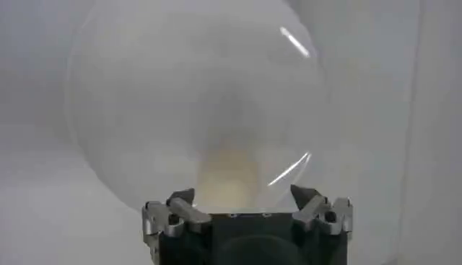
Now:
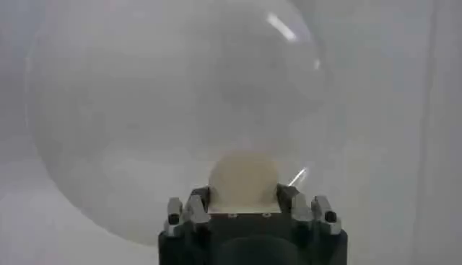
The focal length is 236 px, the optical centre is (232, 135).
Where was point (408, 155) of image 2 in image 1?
[392, 158]
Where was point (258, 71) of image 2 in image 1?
[265, 74]
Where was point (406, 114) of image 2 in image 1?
[392, 121]
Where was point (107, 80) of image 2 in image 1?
[134, 72]
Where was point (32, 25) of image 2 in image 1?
[72, 20]
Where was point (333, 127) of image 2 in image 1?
[328, 128]
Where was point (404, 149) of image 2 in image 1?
[389, 153]
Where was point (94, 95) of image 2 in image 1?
[121, 84]
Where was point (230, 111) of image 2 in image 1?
[239, 107]
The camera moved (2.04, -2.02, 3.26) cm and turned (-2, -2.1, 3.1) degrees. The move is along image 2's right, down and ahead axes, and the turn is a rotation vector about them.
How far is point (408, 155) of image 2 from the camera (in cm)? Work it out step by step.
Match in image 1: (392, 158)
Lens distortion: small
With the camera's turn undone = (392, 158) rotated by (2, 2.1, -3.1) degrees = (405, 141)
Parallax in y = 141 - 155 = -14 px
Pixels from centre = 141 - 135 = 6 px
Depth = (focal length × move down - pixels from centre × move ahead) / parallax = (236 × (-2.02) - 6 × 3.26) / (-14) = (-476.72 - 19.56) / (-14) = -496.28 / (-14) = 35.4 cm
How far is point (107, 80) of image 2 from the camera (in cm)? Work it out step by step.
Match in image 1: (134, 72)
Lens distortion: small
With the camera's turn undone = (134, 72) rotated by (2, 2.1, -3.1) degrees = (140, 69)
Parallax in x = 140 - 107 = 33 px
Pixels from centre = 140 - 232 = -92 px
Depth = (focal length × move right - pixels from centre × move ahead) / parallax = (236 × 2.04 - (-92) × 3.26) / 33 = (481.44 - (-299.92)) / 33 = 781.36 / 33 = 23.7 cm
